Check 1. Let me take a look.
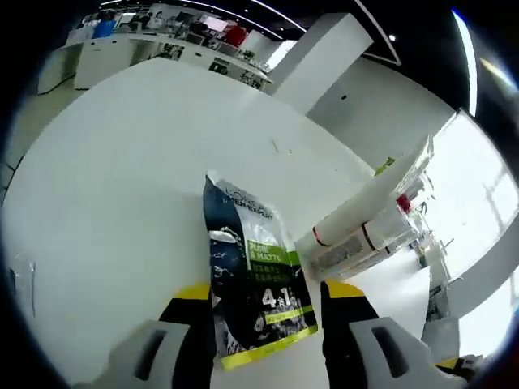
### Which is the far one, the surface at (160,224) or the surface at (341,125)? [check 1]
surface at (341,125)

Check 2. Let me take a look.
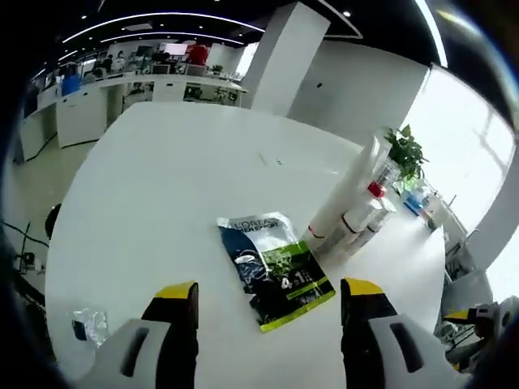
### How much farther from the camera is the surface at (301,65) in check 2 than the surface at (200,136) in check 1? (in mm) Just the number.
1692

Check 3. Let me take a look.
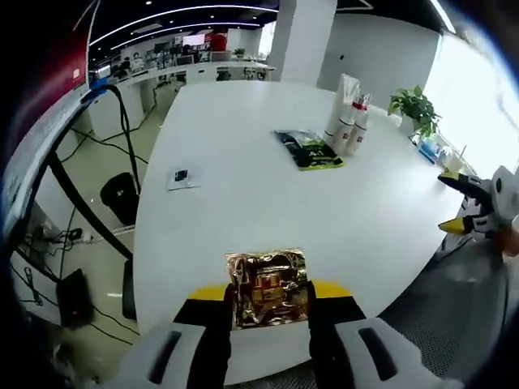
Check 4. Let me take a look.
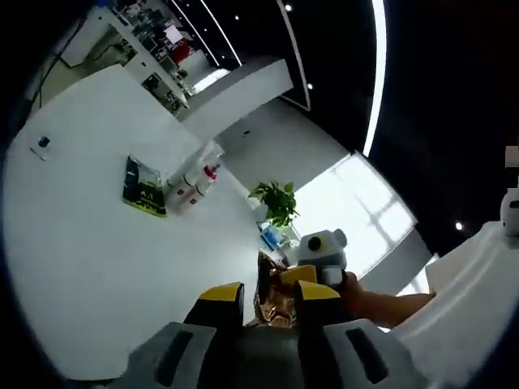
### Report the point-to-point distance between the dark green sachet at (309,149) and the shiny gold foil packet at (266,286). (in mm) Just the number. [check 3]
309

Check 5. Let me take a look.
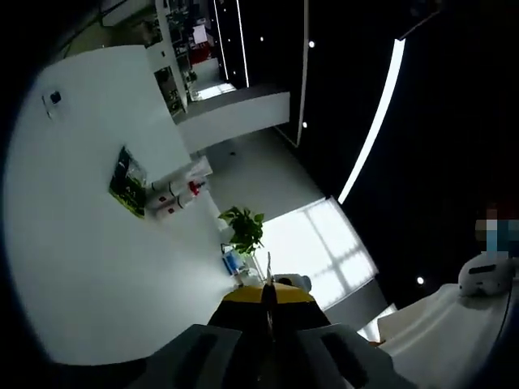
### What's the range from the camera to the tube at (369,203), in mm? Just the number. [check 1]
127

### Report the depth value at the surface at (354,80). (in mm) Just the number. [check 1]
2209

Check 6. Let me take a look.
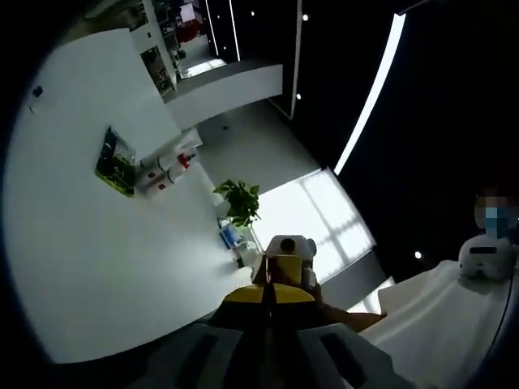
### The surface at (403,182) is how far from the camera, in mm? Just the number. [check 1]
110

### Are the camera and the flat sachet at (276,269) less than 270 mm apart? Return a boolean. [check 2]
true

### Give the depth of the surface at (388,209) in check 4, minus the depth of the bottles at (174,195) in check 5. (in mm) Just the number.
1864

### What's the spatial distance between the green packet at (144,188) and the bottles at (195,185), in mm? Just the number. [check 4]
121

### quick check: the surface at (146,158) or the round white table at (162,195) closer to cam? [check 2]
round white table at (162,195)

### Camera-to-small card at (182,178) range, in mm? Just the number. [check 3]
242

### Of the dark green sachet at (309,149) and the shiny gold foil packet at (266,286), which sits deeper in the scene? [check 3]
dark green sachet

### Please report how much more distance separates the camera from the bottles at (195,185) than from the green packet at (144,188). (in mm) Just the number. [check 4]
74

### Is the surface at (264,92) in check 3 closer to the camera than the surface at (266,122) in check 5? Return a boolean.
true

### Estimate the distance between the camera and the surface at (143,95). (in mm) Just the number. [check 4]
539

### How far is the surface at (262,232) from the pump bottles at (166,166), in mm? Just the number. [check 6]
2358

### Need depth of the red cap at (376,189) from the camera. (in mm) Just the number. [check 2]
188

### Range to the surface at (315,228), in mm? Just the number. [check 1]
171

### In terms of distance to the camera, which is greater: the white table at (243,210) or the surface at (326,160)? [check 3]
surface at (326,160)

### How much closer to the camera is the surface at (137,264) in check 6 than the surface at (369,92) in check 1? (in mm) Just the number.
1820

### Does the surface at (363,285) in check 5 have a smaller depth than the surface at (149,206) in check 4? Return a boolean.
false

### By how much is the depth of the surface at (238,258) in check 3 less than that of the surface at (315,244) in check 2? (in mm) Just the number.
109

